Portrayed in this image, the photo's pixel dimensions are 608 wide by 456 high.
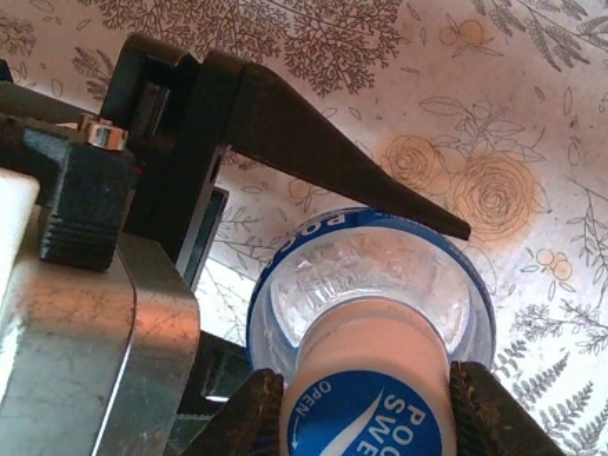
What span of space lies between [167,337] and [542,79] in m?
0.226

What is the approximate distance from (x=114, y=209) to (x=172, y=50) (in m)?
0.067

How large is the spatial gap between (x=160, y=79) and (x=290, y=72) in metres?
0.127

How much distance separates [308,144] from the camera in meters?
0.134

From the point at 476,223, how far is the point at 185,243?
0.511 ft

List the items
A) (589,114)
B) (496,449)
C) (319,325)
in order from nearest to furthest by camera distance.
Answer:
1. (496,449)
2. (319,325)
3. (589,114)

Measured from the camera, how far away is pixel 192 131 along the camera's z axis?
12.7 centimetres

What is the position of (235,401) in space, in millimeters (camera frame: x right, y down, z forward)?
(-10, 25, 79)

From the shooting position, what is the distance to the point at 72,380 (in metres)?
0.067

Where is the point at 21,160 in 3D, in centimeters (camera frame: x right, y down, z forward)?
(-3.6, -0.9, 7.2)

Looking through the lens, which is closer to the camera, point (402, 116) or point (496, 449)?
point (496, 449)

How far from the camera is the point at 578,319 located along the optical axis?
24.3 cm

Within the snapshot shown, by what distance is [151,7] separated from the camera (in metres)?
0.252

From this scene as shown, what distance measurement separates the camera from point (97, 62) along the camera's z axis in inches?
10.08

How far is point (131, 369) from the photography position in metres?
0.070

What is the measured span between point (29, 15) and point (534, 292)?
0.879ft

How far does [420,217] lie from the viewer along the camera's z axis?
147mm

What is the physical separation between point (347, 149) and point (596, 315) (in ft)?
0.577

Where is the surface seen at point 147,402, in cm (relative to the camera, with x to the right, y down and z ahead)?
(-2.0, 2.2, 7.2)

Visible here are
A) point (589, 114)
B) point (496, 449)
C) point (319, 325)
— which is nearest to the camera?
point (496, 449)

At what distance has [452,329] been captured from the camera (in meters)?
0.128

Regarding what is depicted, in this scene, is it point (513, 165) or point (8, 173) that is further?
point (513, 165)

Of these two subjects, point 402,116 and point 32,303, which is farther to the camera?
point 402,116
